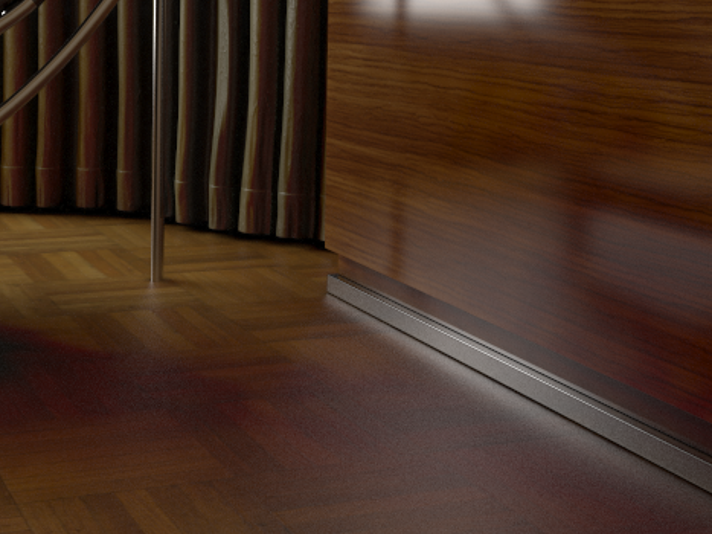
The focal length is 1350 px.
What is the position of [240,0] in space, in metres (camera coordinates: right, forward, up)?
(-0.25, 2.95, 0.59)

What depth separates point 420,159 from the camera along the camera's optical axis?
2190 mm

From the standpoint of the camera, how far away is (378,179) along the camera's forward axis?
91.5 inches

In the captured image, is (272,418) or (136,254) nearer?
(272,418)

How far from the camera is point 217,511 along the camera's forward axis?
5.06 ft

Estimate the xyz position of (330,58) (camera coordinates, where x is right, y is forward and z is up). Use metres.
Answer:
(-0.04, 2.45, 0.38)

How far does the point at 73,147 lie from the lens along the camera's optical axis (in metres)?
3.28

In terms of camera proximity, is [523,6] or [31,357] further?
[31,357]

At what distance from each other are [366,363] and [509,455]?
0.41 meters

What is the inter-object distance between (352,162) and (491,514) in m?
0.95

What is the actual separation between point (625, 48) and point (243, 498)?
28.1 inches

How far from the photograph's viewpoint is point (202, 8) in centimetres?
302

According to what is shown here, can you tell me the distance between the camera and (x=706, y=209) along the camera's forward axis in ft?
5.28

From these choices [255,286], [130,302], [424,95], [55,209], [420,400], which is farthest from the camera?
[55,209]

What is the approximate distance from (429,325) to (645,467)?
1.81ft

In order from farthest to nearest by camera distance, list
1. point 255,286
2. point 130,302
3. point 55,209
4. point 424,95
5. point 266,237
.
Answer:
point 55,209 > point 266,237 > point 255,286 > point 130,302 > point 424,95

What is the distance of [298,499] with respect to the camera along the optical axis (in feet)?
5.21

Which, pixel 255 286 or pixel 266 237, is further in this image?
pixel 266 237

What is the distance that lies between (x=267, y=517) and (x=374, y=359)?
0.64 metres

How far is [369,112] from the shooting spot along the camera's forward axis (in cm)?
233

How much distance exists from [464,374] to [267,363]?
0.29 metres

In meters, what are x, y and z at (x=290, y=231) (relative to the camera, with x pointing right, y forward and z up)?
(-0.14, 2.95, 0.08)

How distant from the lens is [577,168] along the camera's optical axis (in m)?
1.82
